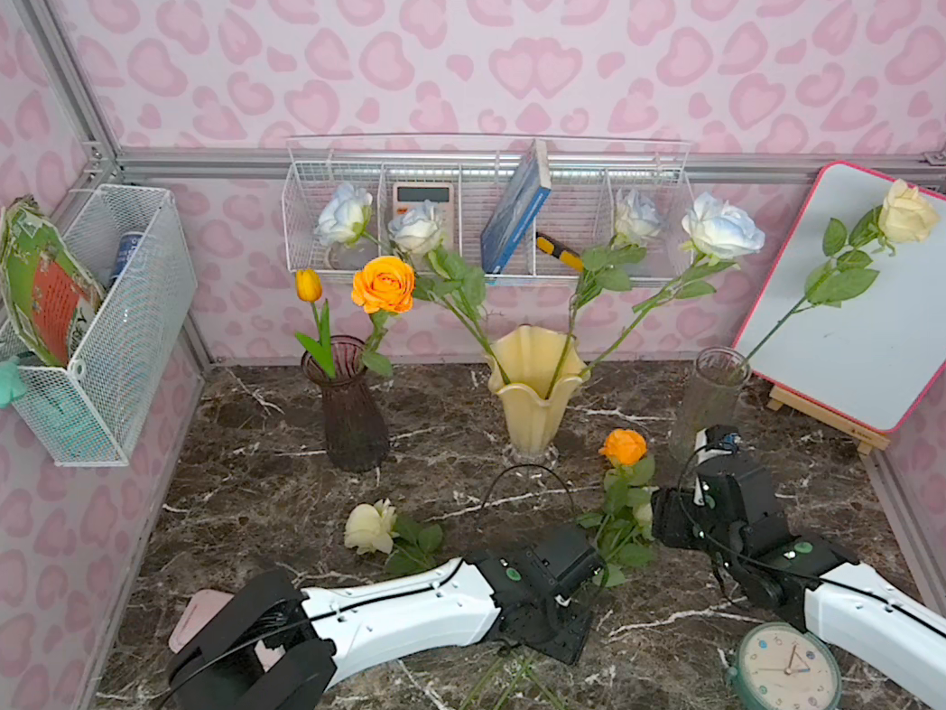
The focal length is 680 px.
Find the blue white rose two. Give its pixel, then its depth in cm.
(635, 219), 83.8 cm
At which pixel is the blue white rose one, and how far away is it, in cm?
(344, 219), 80.5 cm
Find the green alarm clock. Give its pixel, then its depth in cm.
(783, 689), 82.8 cm
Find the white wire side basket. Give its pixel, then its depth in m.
(91, 411), 0.745 m
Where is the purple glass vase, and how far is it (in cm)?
(356, 428), 101.4 cm
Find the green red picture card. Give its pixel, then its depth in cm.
(44, 285), 76.2 cm
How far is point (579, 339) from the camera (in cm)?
95.2
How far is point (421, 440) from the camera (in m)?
1.120
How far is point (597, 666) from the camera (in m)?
0.879
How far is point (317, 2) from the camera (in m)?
0.836
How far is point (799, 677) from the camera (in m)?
0.837
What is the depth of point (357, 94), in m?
0.914
